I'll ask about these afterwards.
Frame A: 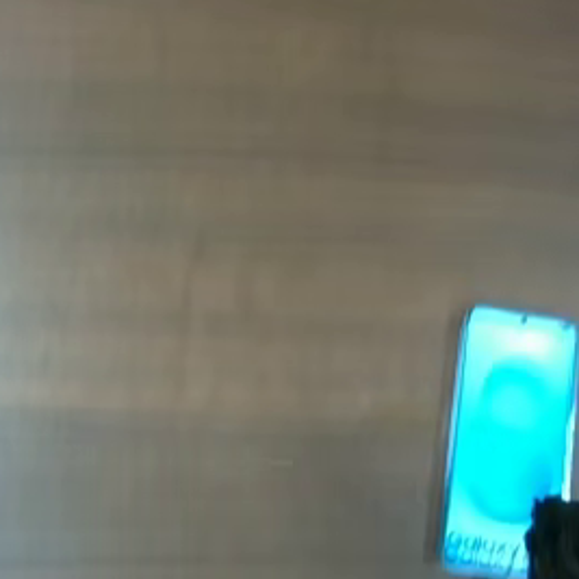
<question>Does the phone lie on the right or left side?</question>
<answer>Right.</answer>
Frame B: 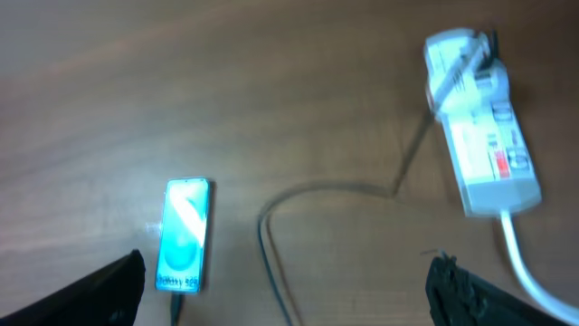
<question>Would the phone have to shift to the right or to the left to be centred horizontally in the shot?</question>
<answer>Right.</answer>
